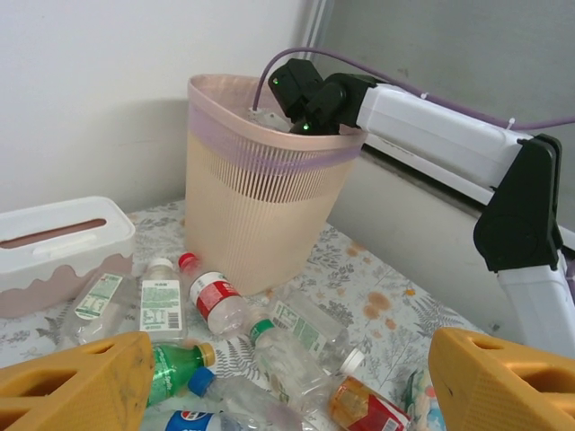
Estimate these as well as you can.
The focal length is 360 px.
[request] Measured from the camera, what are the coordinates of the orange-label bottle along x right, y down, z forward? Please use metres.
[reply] 0.090, 0.233, 0.424
